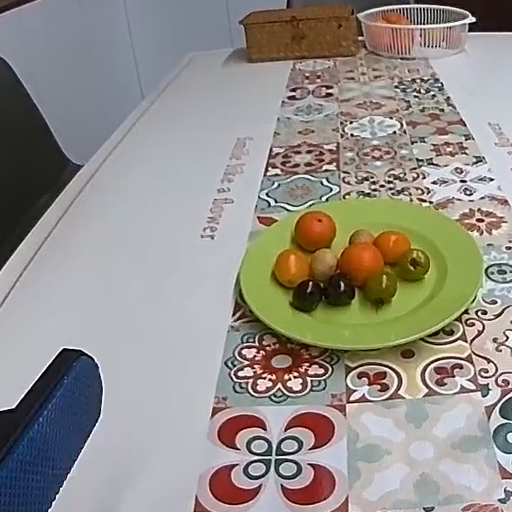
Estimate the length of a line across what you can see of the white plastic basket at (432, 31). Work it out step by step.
True size ≈ 22.7 cm
Edge pixels: (363, 30), (466, 30)
Apparent size = 466 - 363 = 103 px
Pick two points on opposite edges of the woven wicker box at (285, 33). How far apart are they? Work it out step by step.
True size ≈ 24.9 cm
Edge pixels: (245, 36), (356, 29)
Apparent size = sqrt((356 - 245)^2 + (36 - 29)^2) = 111 px
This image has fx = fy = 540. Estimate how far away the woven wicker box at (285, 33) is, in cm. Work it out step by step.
Distance from the camera = focal length * true size / apparent size = 540 * 24.9 / 111 = 121.1 cm
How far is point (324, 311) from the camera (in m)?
0.448
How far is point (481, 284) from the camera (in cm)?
44.0
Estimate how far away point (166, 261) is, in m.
0.542
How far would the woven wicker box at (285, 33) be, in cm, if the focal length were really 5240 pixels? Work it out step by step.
Distance from the camera = focal length * true size / apparent size = 5240 * 24.9 / 111 = 1175.5 cm
